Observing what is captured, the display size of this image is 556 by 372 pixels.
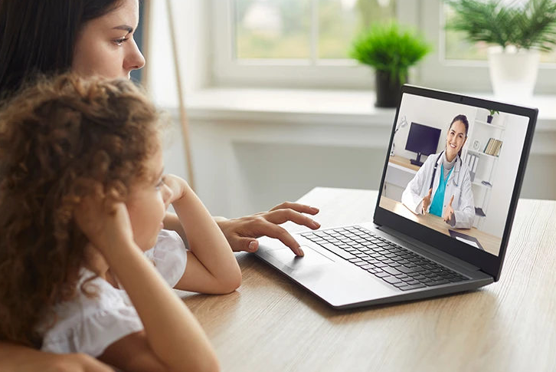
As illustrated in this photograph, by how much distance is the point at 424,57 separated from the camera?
7.14 feet

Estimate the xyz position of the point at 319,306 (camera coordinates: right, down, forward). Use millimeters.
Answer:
(51, 148, 848)

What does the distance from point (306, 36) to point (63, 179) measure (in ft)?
6.29

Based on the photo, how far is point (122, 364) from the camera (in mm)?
666

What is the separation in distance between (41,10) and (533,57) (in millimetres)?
1437

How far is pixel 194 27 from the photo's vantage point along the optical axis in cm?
241

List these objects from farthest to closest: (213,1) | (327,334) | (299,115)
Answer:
(213,1)
(299,115)
(327,334)

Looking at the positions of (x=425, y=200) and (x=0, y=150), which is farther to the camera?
(x=425, y=200)

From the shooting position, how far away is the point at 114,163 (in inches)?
24.3

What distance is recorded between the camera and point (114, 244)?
0.61 meters

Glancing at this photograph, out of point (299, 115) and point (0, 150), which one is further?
point (299, 115)

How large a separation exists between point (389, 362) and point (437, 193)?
0.35 m

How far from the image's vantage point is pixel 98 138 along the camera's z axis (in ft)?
2.01

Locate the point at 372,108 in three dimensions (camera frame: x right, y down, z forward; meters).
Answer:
(0.29, -0.23, 2.08)

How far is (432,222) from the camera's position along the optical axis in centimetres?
100

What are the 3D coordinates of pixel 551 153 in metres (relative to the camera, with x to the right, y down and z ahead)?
(0.75, -0.09, 1.89)

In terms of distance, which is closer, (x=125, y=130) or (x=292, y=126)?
(x=125, y=130)

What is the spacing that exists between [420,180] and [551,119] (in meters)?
0.94

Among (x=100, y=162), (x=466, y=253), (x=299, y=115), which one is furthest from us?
(x=299, y=115)

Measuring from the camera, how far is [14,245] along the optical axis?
61cm

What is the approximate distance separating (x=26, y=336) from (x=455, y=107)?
25.6 inches

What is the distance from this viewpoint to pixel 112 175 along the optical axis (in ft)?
2.01

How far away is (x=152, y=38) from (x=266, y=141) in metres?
0.51
